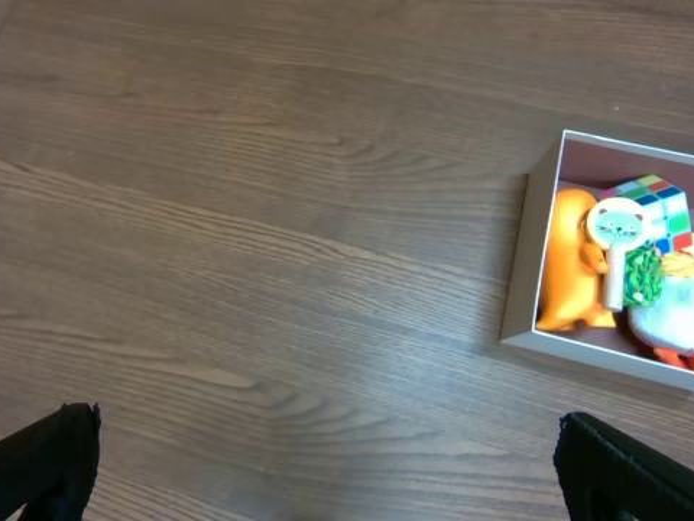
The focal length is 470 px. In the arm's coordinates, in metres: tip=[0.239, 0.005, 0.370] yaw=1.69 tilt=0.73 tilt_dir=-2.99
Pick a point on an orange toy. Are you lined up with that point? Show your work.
Orange toy: pixel (576, 268)
Spot straight below the gripper: (339, 399)
Gap right in the picture ≈ 0.213 m
Gap up in the picture ≈ 0.115 m
Picture right, in the arm's axes = (cos(yaw), sin(yaw)) = (cos(1.69), sin(1.69)) = (-0.119, 0.993)
Picture up, in the arm's axes = (-sin(yaw), cos(yaw)) = (-0.993, -0.119)
Move = gap right × picture right + gap up × picture up = 0.213 × (-0.119, 0.993) + 0.115 × (-0.993, -0.119) = (-0.140, 0.198) m
New position = tip + move = (0.239, 0.005) + (-0.140, 0.198) = (0.099, 0.203) m
Distance to move = √((-0.140)² + 0.198²) = 0.242 m
Lined up (within 0.02 m)? 0.242 ≥ 0.02, so no
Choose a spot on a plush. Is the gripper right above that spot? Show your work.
Plush: pixel (684, 324)
Spot straight below the gripper: (339, 399)
Gap right in the picture ≈ 0.295 m
Gap up in the picture ≈ 0.063 m
Picture right, in the arm's axes = (cos(yaw), sin(yaw)) = (cos(1.69), sin(1.69)) = (-0.119, 0.993)
Picture up, in the arm's axes = (-sin(yaw), cos(yaw)) = (-0.993, -0.119)
Move = gap right × picture right + gap up × picture up = 0.295 × (-0.119, 0.993) + 0.063 × (-0.993, -0.119) = (-0.098, 0.285) m
New position = tip + move = (0.239, 0.005) + (-0.098, 0.285) = (0.141, 0.290) m
Distance to move = √((-0.098)² + 0.285²) = 0.301 m
Lined up (within 0.02 m)? 0.301 ≥ 0.02, so no
